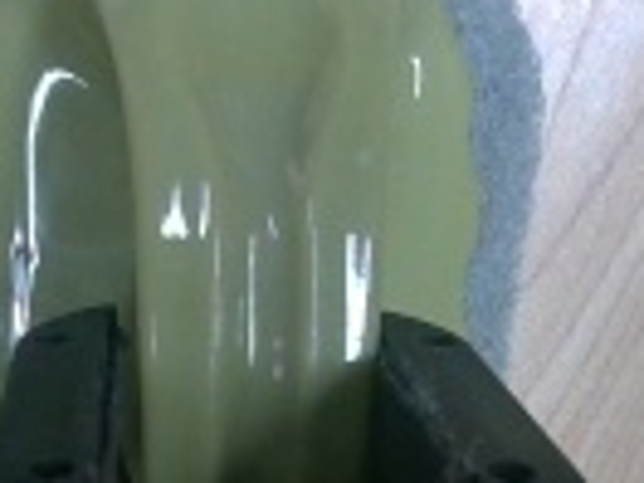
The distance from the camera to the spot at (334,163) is 4 inches.
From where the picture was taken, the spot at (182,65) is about 4 inches away.
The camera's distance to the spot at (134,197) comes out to 4 inches.
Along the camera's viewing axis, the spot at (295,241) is 4 inches out.
